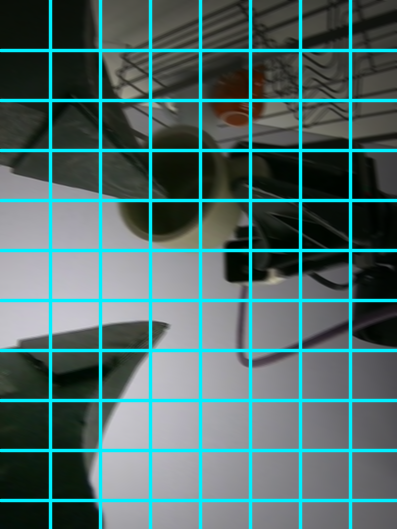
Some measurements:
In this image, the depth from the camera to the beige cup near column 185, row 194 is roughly 210mm.
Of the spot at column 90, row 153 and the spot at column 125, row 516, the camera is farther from the spot at column 125, row 516.
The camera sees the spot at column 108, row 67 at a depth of 528mm.
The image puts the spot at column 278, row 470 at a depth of 708mm.
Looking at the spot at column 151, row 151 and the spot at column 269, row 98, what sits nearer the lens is the spot at column 151, row 151.
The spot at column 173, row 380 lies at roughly 674mm from the camera.
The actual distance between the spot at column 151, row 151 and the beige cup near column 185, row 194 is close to 34mm.
